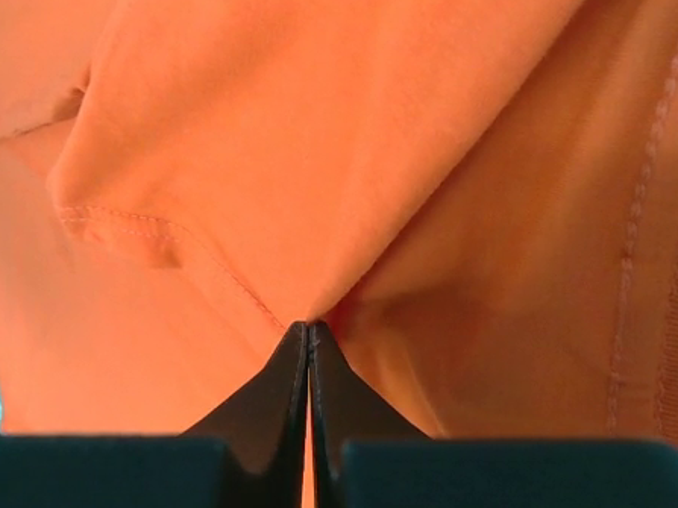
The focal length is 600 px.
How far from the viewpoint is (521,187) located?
0.126 metres

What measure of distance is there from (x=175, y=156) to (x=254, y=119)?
0.128 ft

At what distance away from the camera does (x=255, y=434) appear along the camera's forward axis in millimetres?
78

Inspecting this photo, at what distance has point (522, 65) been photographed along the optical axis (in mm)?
112

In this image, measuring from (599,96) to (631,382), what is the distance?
0.191 feet

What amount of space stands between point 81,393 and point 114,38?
0.902ft

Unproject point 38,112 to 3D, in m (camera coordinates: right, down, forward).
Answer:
(-0.137, -0.065, 0.266)

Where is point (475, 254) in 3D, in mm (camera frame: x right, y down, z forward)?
(31, 0, 138)

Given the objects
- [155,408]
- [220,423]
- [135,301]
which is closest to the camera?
[220,423]

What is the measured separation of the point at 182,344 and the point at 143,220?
0.067 metres

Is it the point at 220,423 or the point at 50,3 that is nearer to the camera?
the point at 220,423

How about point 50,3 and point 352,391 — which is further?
point 50,3

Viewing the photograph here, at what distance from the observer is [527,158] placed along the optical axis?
0.124 m

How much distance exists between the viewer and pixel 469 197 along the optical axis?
134 millimetres

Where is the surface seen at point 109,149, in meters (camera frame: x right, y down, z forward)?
(-0.078, -0.035, 0.198)

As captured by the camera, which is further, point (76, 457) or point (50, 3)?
point (50, 3)

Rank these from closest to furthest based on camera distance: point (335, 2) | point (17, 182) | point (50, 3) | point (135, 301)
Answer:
point (335, 2), point (50, 3), point (135, 301), point (17, 182)

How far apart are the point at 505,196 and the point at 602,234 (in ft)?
0.070

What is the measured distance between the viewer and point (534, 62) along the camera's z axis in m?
0.112

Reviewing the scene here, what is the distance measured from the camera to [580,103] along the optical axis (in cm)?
11.3

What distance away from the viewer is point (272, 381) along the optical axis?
0.333ft

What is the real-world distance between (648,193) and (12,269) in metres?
0.402

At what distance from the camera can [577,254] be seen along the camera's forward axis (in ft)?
0.400
